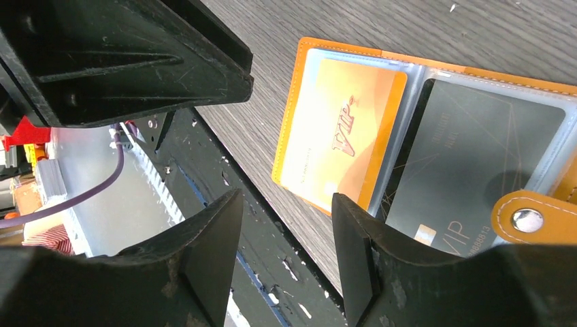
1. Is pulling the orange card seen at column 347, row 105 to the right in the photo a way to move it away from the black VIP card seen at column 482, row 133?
no
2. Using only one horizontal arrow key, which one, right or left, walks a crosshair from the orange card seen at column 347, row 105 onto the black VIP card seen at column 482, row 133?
right
